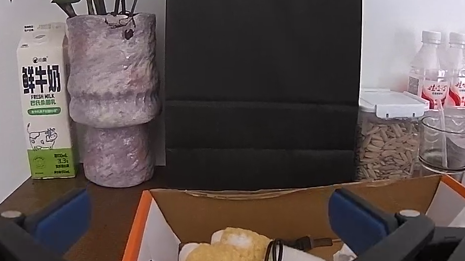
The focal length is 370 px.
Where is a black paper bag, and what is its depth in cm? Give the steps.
Position in the image: (264, 27)
Opposite edges: (166, 36), (360, 39)
Span in the image = sqrt((360 - 166)^2 + (39 - 36)^2) = 194 px
Actual span ≈ 25.0 cm
Distance = focal length * actual span / span in the image = 370 * 25.0 / 194 = 47.7 cm
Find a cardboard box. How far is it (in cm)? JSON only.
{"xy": [170, 219], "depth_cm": 35.9}
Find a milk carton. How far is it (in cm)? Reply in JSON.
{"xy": [43, 45], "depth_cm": 49.6}
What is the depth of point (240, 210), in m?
0.357
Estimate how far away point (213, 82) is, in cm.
47.9
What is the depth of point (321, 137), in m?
0.479
